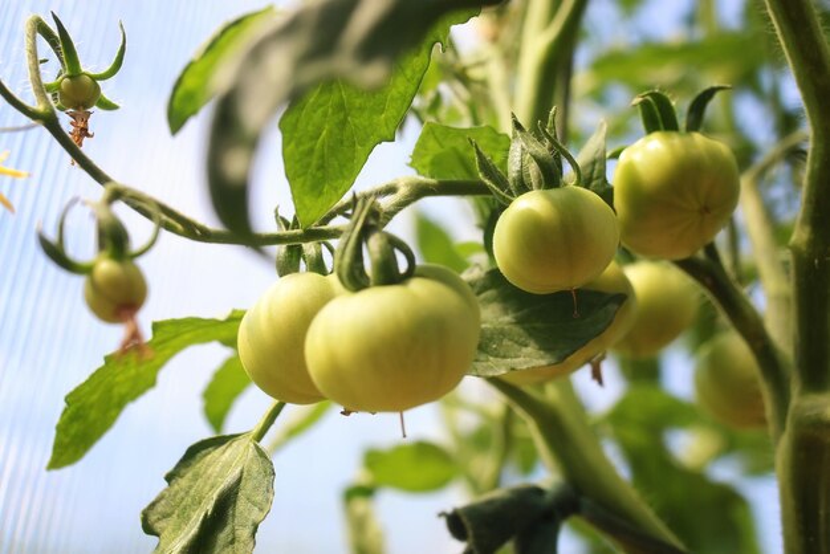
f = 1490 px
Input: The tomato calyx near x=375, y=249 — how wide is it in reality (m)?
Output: I'd put it at 0.026 m.
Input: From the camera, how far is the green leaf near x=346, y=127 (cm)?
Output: Depth: 49.8 cm.
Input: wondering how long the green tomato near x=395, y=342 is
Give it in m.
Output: My estimate is 0.050 m.
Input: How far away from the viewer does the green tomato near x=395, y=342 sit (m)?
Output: Looks like 0.416 m.
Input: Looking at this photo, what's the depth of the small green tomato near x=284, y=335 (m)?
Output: It's 0.456 m away.
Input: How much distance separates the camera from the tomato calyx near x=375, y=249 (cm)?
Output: About 43.5 cm.
